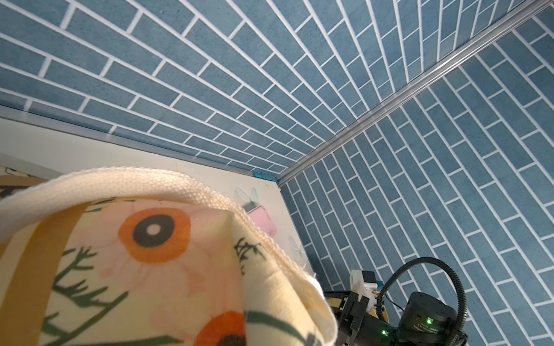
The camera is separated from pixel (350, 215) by 866 millimeters.
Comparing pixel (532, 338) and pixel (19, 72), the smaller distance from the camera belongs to pixel (19, 72).
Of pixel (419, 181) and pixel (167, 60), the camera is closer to pixel (167, 60).
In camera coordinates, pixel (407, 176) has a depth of 802 millimeters.
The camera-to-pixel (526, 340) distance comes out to 634 millimeters.
